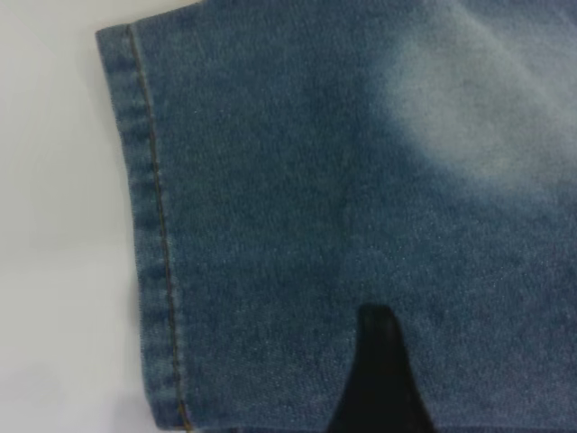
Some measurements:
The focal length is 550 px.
From where the picture was taken, the spot at pixel x=409, y=417 is about eight centimetres away.
Between the spot at pixel x=34, y=56 and the spot at pixel x=352, y=420, the one lying at greater depth is the spot at pixel x=34, y=56.
The spot at pixel x=18, y=38 is at a depth of twenty-five centimetres.
The 3D distance between the spot at pixel x=352, y=420 and the spot at pixel x=18, y=38 comes to twenty-four centimetres.
